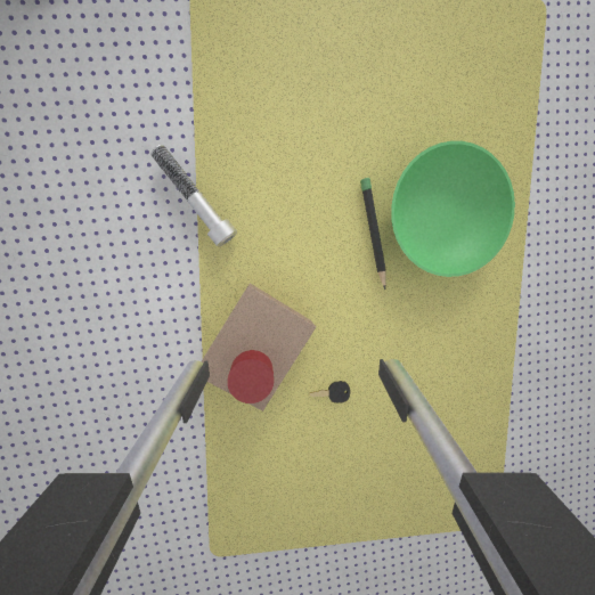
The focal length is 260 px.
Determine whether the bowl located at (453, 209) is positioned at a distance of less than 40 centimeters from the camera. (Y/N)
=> Y
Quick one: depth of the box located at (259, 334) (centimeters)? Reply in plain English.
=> Measured from the camera, the box located at (259, 334) is 24.8 centimeters away.
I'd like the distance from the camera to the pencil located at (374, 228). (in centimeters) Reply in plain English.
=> The distance from the camera to the pencil located at (374, 228) is 27.6 centimeters.
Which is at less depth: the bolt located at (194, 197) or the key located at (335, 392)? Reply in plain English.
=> In the depth comparison of the bolt located at (194, 197) and the key located at (335, 392), the closer one is the bolt.
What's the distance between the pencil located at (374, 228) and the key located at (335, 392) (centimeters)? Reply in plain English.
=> The real-world distance between the pencil located at (374, 228) and the key located at (335, 392) is approximately 18.4 centimeters.
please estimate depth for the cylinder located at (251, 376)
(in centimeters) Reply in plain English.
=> Measured from the camera, the cylinder located at (251, 376) is 22.6 centimeters away.
